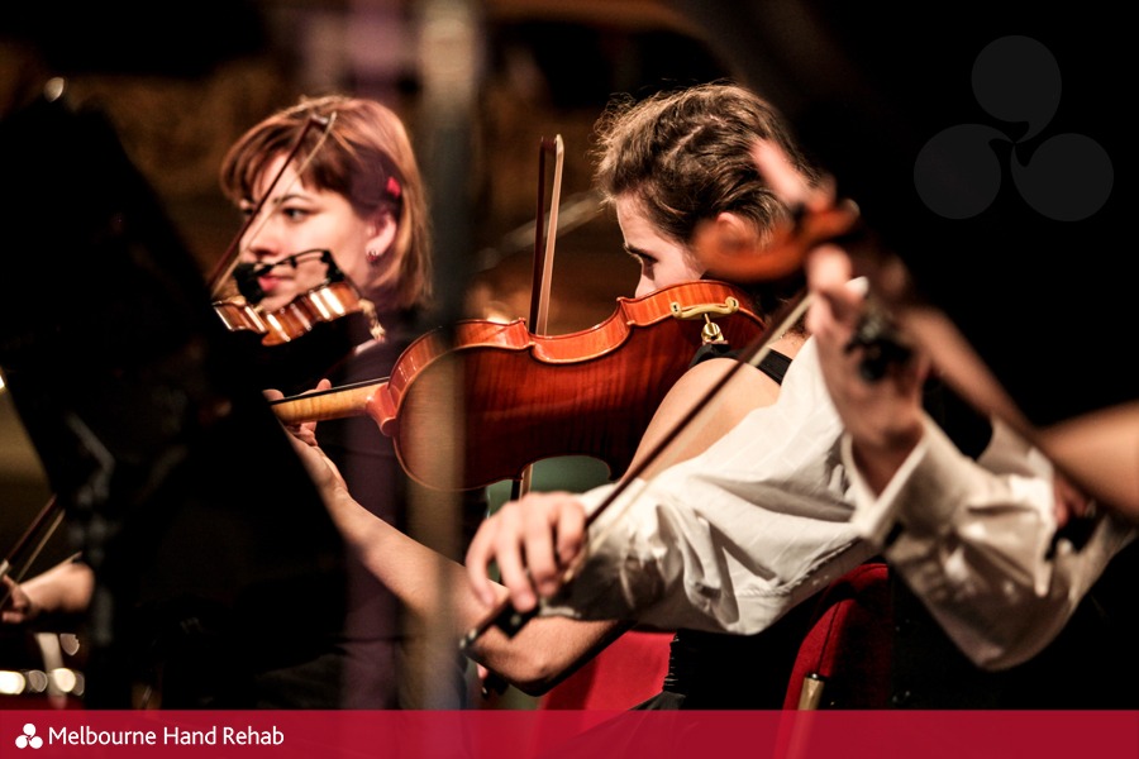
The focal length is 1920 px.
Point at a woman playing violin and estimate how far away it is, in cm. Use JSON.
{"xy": [659, 232], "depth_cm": 167.0}
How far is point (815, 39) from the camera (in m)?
1.094
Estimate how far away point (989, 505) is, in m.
1.234
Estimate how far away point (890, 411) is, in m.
1.198
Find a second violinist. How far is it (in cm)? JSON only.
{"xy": [392, 278], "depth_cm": 205.1}
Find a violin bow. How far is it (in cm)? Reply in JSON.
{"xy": [543, 263], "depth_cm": 179.8}
